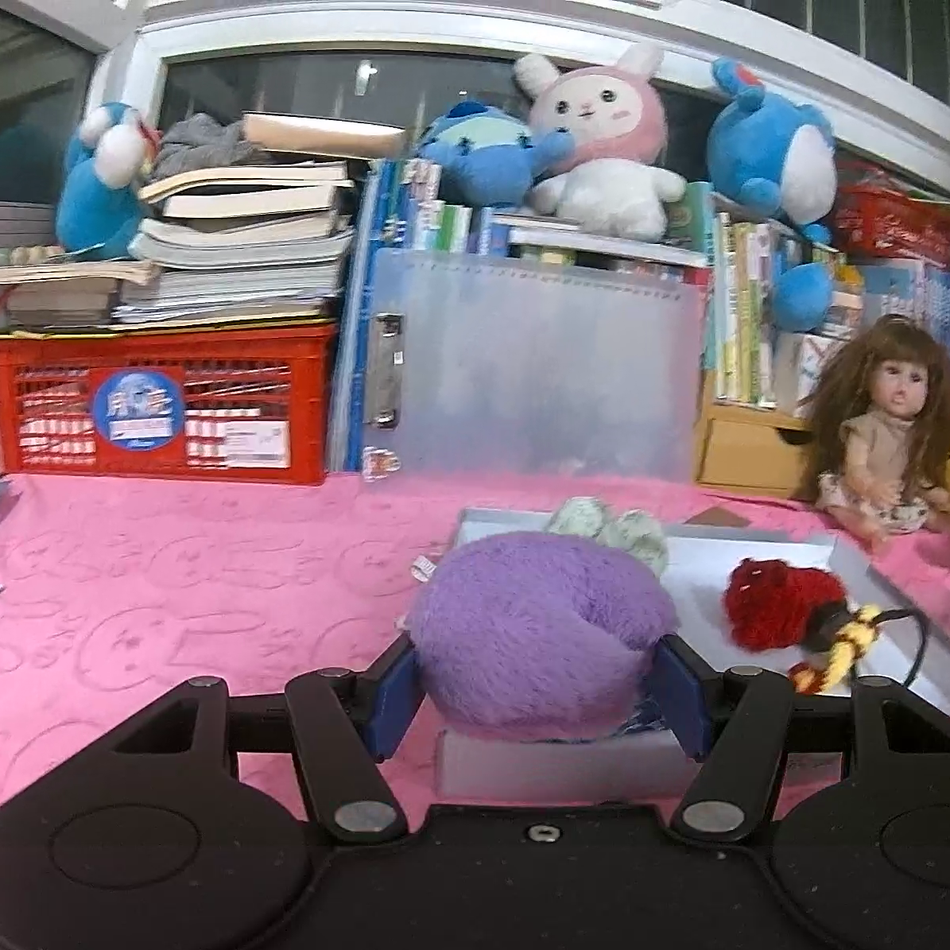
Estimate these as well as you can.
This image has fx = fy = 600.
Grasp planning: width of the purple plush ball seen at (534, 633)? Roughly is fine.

6 cm.

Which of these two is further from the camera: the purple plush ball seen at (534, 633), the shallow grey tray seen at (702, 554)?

The shallow grey tray.

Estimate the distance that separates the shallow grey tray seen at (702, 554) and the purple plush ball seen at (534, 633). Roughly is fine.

31 cm.

